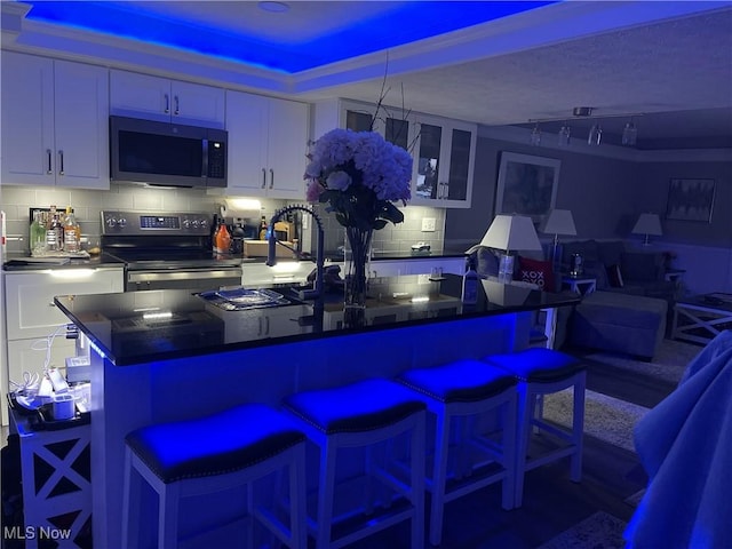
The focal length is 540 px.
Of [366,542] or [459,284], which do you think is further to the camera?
[459,284]

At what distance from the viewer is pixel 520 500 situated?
2504mm

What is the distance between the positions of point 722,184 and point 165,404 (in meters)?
8.04

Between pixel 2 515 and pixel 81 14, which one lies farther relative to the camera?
pixel 81 14

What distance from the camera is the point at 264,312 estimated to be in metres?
2.10

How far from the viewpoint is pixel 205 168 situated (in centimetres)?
393

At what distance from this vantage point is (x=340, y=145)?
2.15m

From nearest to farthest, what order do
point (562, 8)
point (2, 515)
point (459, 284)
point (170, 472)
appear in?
1. point (170, 472)
2. point (2, 515)
3. point (562, 8)
4. point (459, 284)

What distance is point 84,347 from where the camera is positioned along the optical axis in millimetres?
2170

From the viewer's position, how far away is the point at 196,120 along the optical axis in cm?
392

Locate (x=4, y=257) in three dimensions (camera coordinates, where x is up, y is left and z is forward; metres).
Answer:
(0.10, 2.22, 3.30)

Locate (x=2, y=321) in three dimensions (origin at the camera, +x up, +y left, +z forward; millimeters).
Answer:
(-276, 2111, 3127)

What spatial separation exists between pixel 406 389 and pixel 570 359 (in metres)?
0.96

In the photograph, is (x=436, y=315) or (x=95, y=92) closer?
(x=436, y=315)

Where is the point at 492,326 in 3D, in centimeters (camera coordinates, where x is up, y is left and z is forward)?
(-27, -65, 275)

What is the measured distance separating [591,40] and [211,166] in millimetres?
2668

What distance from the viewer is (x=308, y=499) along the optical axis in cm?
217

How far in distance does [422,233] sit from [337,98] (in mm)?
1760

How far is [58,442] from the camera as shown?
1.80 metres

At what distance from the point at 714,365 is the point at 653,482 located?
36cm

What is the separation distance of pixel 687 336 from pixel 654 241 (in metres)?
2.62

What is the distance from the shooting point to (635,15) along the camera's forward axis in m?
2.17

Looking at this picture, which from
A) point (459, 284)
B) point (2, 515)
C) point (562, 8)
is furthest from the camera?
point (459, 284)
